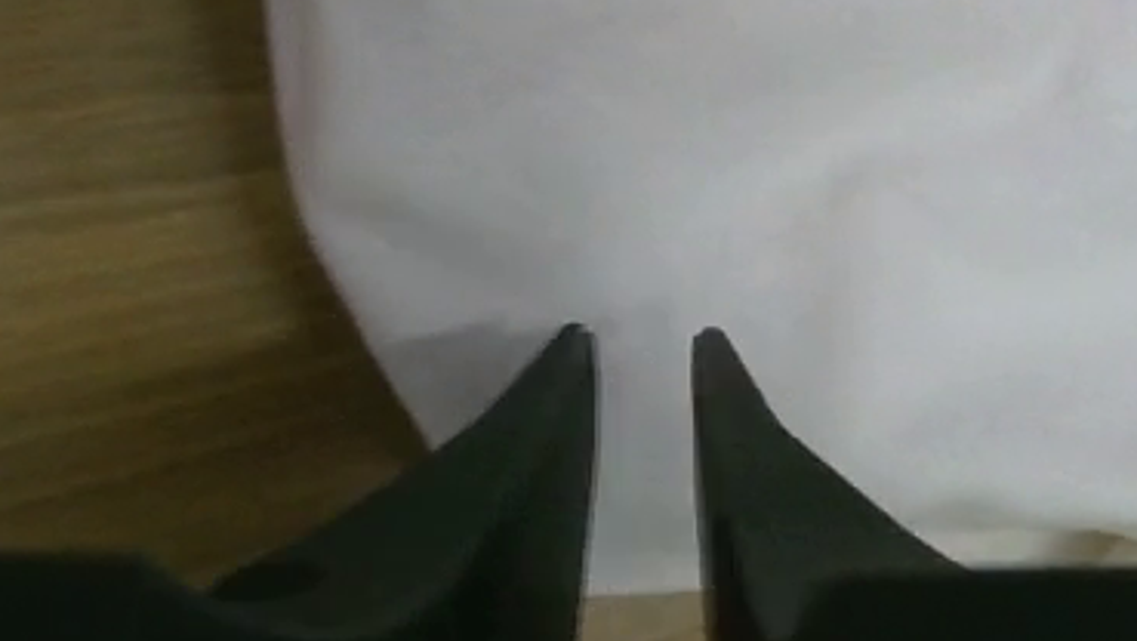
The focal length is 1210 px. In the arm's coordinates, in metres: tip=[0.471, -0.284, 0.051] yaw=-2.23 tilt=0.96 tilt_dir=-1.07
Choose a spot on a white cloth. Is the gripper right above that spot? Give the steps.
White cloth: at (1123, 251)
Where the gripper would land: (543, 331)
Offset right in the picture ≈ 0.087 m
Offset up in the picture ≈ 0.010 m
Picture right, in the arm's axes = (cos(yaw), sin(yaw)) = (cos(-2.23), sin(-2.23)) = (-0.612, -0.790)
Picture up, in the arm's axes = (-sin(yaw), cos(yaw)) = (0.790, -0.612)
Move = offset right × picture right + offset up × picture up = 0.087 × (-0.612, -0.790) + 0.010 × (0.790, -0.612) = (-0.045, -0.075) m
New position = tip + move = (0.471, -0.284) + (-0.045, -0.075) = (0.426, -0.359) m
Length of the move = √((-0.045)² + (-0.075)²) = 0.087 m
Lined up (within 0.02 m)? 0.087 ≥ 0.02, so no
